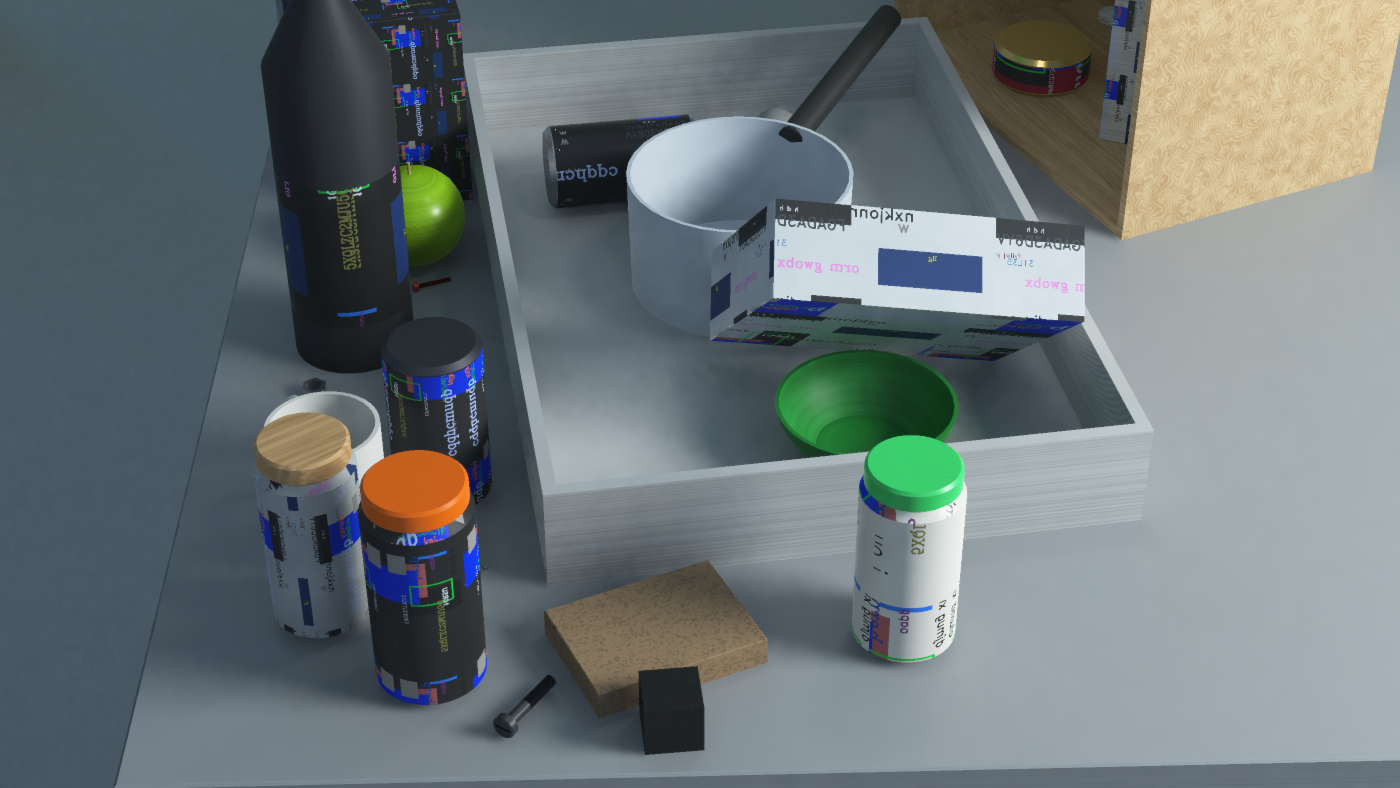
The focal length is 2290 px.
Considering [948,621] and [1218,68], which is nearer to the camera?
[948,621]

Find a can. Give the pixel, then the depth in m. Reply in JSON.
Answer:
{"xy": [439, 394], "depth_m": 1.479}

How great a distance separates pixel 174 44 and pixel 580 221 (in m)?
2.18

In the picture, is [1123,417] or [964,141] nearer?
[1123,417]

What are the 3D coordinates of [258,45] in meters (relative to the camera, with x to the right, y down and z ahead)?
(-0.735, -0.580, 3.819)

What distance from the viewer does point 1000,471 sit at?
4.894ft

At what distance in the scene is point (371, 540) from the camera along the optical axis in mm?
1323

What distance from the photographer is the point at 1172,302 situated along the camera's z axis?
1.75 m

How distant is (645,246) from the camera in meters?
1.70

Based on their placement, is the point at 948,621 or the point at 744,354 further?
the point at 744,354

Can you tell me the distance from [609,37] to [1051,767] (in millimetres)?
973

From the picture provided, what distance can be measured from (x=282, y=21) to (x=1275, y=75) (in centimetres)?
77.4

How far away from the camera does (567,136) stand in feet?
5.97

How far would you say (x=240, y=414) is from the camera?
1.63 metres

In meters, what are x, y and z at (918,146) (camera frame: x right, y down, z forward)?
(0.184, -0.209, 1.936)

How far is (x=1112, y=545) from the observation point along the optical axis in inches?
59.69

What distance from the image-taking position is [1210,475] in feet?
5.17

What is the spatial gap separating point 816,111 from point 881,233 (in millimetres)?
311
